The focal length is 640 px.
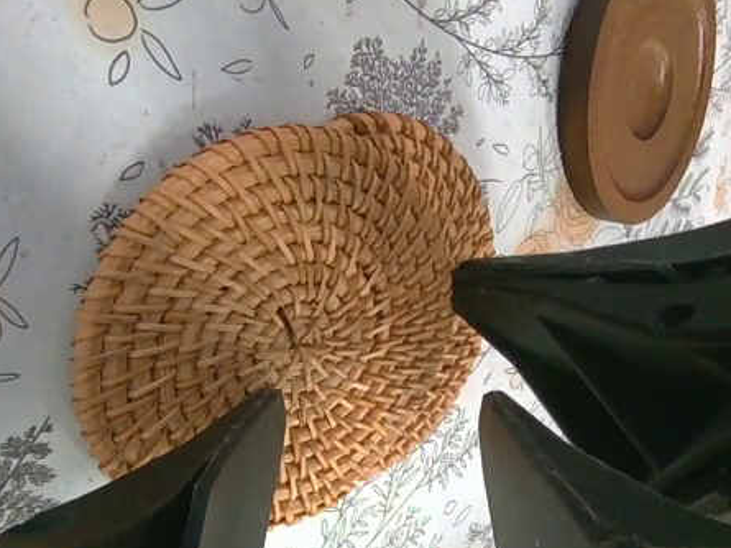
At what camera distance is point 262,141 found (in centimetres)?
13.6

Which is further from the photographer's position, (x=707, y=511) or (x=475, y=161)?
(x=475, y=161)

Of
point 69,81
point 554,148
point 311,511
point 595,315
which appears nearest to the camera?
point 69,81

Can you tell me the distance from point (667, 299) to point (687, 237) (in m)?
0.022

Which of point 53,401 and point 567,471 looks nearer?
point 567,471

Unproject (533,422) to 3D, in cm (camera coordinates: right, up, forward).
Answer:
(3.1, -2.7, 11.5)

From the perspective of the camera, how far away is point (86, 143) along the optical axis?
12.4cm

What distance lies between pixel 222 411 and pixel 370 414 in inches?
1.82

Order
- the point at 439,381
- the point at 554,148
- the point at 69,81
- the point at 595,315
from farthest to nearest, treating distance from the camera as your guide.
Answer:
the point at 554,148
the point at 439,381
the point at 595,315
the point at 69,81

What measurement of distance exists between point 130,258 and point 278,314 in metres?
0.037

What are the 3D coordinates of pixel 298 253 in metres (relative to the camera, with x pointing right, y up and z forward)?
(-0.015, 0.005, 0.147)

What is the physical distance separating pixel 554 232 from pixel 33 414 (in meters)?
0.186

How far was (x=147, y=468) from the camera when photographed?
0.095 m

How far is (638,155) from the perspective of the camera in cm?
25.7

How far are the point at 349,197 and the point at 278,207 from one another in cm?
2.0

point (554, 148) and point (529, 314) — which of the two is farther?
point (554, 148)

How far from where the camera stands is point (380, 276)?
0.167 meters

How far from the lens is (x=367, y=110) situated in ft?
0.556

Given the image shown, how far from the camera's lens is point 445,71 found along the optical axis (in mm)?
187

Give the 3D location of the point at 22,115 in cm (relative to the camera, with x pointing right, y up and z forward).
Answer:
(-6.0, 2.8, 11.6)

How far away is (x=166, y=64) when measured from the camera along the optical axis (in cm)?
13.2

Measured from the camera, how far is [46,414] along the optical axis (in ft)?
0.420

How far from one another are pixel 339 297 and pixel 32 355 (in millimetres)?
68
